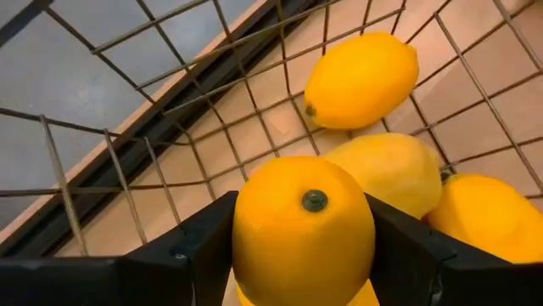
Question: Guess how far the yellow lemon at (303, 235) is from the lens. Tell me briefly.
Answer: The camera is 2.8 inches from the yellow lemon at (303, 235).

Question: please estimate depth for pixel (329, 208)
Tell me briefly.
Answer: It's about 2.9 inches away.

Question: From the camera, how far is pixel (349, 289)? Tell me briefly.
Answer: Pixel (349, 289) sits about 3.0 inches away.

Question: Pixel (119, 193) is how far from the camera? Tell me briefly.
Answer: Somewhere near 7.9 inches.

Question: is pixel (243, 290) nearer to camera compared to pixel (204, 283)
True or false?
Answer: False

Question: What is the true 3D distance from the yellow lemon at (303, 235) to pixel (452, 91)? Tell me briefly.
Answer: roughly 7.4 inches

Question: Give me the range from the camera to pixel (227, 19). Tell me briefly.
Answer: Depth: 8.6 inches.

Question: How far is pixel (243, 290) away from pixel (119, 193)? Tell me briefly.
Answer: Best guess: 6.4 inches.

